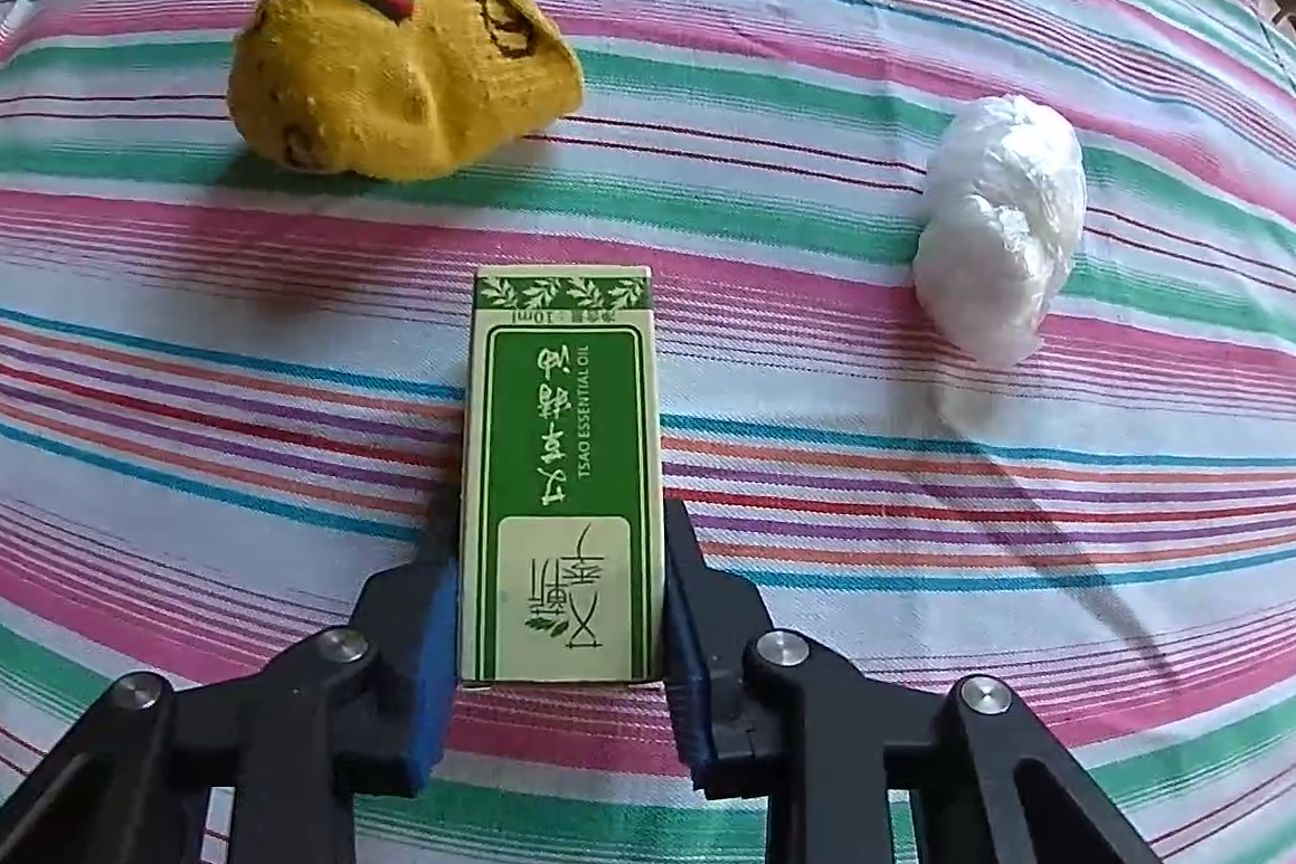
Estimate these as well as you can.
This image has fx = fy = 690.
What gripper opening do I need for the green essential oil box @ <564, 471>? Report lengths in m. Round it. 0.03 meters.
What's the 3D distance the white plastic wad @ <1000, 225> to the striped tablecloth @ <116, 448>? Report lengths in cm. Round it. 20 centimeters.
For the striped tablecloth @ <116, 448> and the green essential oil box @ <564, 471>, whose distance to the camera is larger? The striped tablecloth.
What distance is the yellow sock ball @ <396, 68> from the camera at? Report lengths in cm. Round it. 13 centimeters.
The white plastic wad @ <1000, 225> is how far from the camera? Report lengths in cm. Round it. 12 centimeters.
